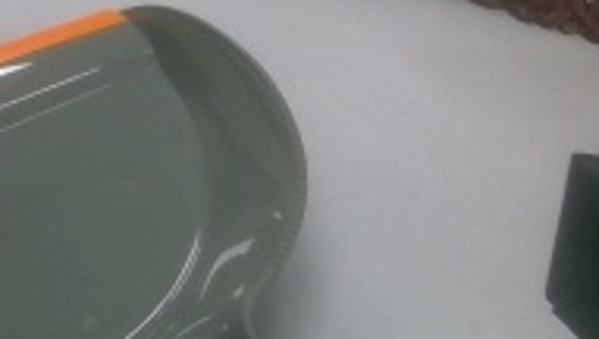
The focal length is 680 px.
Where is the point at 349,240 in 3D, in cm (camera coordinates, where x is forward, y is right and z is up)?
(21.4, 1.4, -2.1)

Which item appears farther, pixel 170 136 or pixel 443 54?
pixel 443 54

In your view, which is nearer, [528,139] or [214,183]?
[214,183]

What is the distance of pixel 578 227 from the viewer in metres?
0.094

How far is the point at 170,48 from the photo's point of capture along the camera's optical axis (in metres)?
0.243

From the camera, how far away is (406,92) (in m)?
0.272

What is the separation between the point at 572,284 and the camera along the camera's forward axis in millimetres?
95

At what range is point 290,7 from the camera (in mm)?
298

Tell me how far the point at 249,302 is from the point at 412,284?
5.1 centimetres

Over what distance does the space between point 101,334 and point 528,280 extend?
0.420ft

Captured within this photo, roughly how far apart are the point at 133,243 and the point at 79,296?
0.023m

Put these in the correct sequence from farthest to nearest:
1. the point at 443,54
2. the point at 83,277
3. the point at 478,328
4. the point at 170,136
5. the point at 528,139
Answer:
the point at 443,54, the point at 528,139, the point at 170,136, the point at 478,328, the point at 83,277

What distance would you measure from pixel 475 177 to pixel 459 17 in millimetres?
102

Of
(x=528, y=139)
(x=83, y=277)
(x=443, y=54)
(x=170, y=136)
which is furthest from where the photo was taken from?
(x=443, y=54)

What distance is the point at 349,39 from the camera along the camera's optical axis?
0.950 feet

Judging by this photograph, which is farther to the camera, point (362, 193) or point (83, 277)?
point (362, 193)

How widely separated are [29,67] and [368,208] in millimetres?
126

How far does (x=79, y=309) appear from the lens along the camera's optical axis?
175mm

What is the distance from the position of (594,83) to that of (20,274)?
0.241 m

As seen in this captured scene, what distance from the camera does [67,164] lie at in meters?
0.206

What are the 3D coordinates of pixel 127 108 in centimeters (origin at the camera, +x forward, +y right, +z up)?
(22.8, -5.9, 2.1)

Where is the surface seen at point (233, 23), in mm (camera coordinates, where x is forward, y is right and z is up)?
(281, -28, 61)

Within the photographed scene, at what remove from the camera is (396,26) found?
0.997ft
